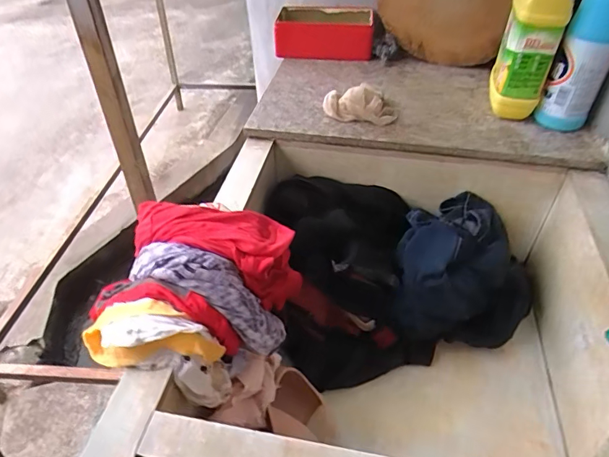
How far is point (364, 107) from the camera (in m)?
0.69
